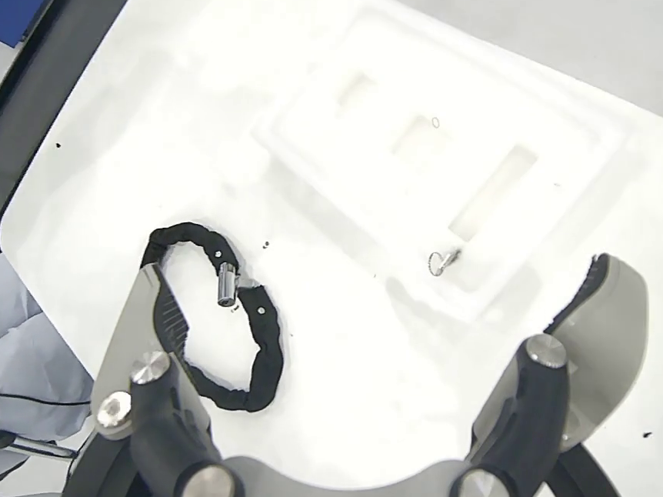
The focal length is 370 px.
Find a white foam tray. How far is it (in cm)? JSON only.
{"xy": [435, 145], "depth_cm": 34.5}
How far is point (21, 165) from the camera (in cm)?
93.2
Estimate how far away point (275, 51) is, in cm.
45.8
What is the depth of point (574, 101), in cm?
30.6
